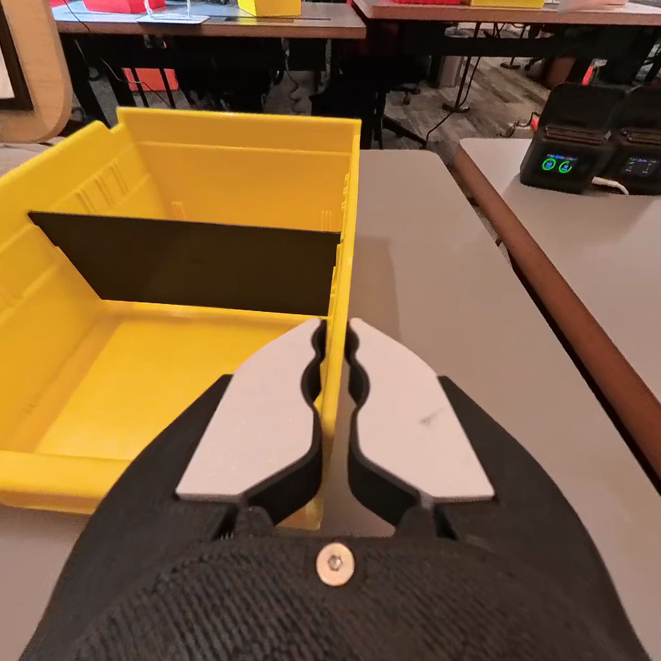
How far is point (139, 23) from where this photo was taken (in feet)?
3.83

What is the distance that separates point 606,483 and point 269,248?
0.25 meters

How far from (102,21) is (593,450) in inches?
70.39

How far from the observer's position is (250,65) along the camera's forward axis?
132.4 cm

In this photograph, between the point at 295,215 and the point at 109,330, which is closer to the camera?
the point at 109,330

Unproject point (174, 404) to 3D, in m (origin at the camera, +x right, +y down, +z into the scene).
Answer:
(-0.102, 0.050, 0.210)

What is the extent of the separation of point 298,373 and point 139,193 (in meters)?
0.30

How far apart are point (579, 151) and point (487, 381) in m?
0.31

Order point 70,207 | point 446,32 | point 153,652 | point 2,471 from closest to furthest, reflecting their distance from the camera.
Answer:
point 153,652 < point 2,471 < point 70,207 < point 446,32

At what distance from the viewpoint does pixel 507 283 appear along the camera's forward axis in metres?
0.30

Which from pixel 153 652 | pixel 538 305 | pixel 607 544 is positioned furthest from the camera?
pixel 538 305

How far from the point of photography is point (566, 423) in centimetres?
20.6

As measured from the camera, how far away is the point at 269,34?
120.5cm

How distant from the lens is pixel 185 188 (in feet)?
1.05

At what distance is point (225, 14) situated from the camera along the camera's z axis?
1328 millimetres

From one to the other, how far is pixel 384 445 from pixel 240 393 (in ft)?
0.14

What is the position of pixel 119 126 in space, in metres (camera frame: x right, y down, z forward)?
(-0.178, -0.171, 0.281)

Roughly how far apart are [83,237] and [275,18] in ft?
5.23

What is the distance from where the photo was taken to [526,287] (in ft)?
1.07

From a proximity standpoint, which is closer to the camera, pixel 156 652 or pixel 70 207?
pixel 156 652

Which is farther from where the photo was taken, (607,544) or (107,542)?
(607,544)

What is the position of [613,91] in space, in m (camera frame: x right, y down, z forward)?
(0.313, -0.262, 0.357)

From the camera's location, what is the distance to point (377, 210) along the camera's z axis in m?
0.38
